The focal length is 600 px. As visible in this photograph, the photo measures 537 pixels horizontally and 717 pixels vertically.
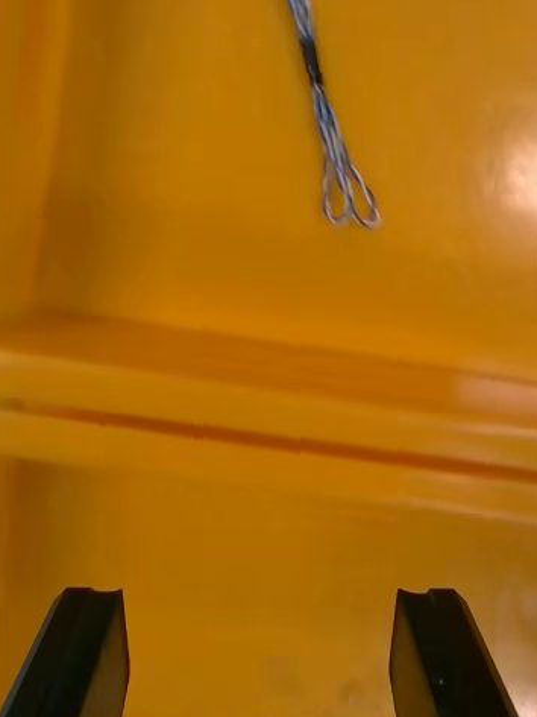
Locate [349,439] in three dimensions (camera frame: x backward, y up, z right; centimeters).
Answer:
(-19.9, -2.6, 2.7)

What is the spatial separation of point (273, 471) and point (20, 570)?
14.0 centimetres

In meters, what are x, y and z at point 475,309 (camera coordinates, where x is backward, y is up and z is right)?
(-0.258, 0.021, 0.089)

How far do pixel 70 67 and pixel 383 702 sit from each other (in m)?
0.311

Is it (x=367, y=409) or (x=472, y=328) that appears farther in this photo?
(x=472, y=328)

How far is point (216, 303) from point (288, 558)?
118 mm

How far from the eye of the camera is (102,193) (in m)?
0.239

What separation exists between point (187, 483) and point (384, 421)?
0.341 feet

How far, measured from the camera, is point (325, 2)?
231 millimetres

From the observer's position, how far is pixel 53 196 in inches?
9.36

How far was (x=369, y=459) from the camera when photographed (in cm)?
20.1

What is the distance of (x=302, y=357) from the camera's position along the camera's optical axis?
0.800ft

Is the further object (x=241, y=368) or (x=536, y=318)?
(x=536, y=318)

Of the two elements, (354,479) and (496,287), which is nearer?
(354,479)

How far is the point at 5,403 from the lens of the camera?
0.190 m

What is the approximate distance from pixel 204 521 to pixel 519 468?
133 mm

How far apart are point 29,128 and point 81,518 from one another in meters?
0.162

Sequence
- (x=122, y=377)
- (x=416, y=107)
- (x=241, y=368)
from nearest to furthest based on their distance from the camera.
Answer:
(x=122, y=377)
(x=241, y=368)
(x=416, y=107)

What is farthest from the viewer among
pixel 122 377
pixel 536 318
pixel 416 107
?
pixel 536 318

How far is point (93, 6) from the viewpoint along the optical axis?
22.5cm

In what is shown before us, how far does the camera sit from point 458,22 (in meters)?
0.236

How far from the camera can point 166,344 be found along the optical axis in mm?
226

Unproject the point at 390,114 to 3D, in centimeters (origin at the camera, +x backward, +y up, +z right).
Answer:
(-24.0, 10.0, 5.0)
